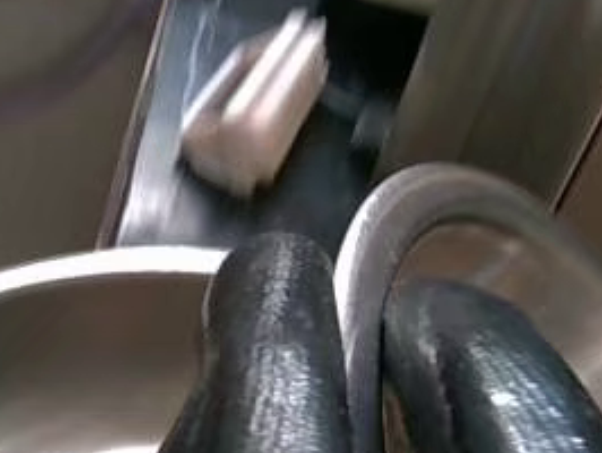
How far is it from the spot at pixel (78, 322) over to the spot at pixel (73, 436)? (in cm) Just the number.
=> 2.3
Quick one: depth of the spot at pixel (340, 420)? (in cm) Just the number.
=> 6.8
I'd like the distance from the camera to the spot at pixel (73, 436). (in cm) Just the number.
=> 17.9
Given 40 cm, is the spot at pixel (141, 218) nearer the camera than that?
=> yes
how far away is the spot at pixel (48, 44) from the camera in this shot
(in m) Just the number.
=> 0.443
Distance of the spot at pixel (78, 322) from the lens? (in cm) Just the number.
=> 18.1
